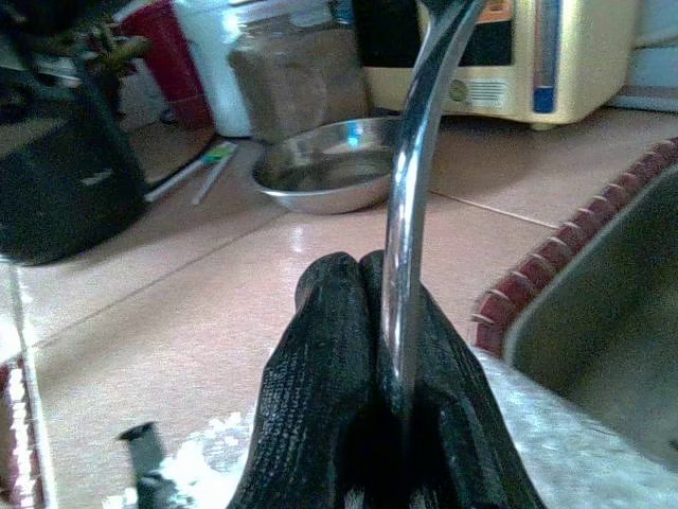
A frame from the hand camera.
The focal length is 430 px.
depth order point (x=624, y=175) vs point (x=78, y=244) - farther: Point (x=78, y=244).
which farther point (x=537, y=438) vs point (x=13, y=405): Point (x=13, y=405).
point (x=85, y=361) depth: 24.6 cm.
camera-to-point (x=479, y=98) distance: 36.0 cm.
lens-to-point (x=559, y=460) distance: 10.4 cm.
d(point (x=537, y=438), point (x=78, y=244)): 36.4 cm.
